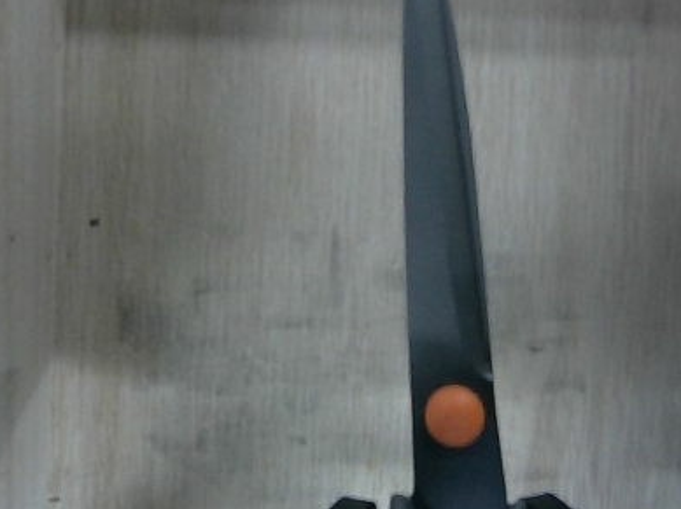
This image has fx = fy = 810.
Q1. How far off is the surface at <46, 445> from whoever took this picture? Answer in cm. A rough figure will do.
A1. 19 cm

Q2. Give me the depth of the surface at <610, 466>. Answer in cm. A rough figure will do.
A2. 20 cm

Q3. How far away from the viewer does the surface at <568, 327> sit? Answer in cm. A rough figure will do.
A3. 20 cm

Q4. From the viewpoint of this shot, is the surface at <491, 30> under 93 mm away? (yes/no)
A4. no

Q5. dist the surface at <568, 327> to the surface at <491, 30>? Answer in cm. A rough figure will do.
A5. 8 cm

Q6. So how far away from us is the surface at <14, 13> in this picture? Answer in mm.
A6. 162 mm

